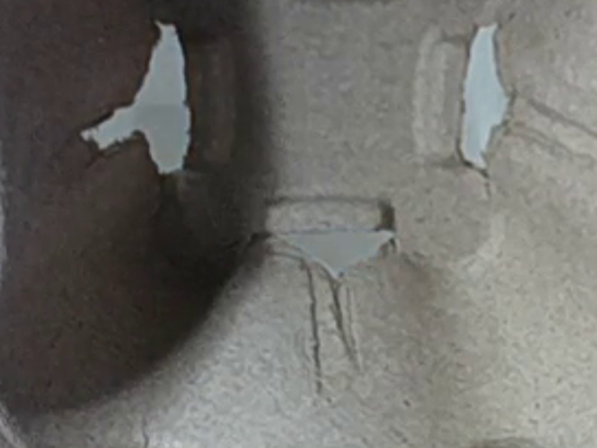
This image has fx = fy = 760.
the surface at 121,18 camera distance = 9.6 cm.
the surface at 277,220–the surface at 31,225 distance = 4.2 cm.
distant one of the surface at 369,222, the surface at 64,200 = The surface at 369,222.
depth of the surface at 31,442 = 8.5 cm.
farther target (the surface at 62,99, the surface at 277,220) = The surface at 277,220.
the surface at 31,225 range from camera = 8.4 cm.
